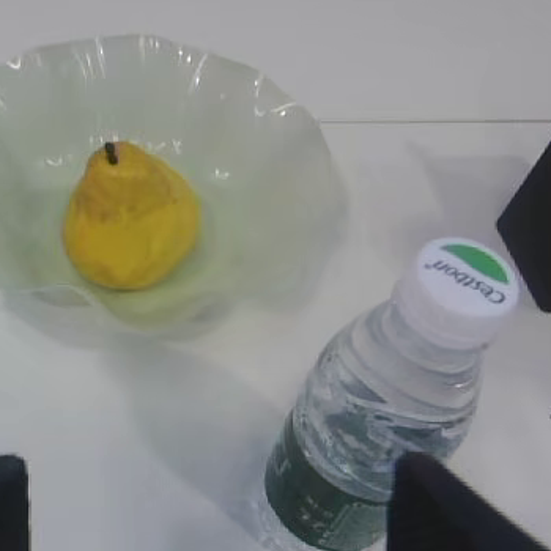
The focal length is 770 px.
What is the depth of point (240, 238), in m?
0.454
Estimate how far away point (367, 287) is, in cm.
45.2
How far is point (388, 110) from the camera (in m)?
0.554
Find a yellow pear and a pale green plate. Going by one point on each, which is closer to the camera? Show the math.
Yellow pear: at (134, 219), depth ~ 37.9 cm
Pale green plate: at (32, 118), depth ~ 45.0 cm
Compare the depths: 37.9 < 45.0
Answer: yellow pear
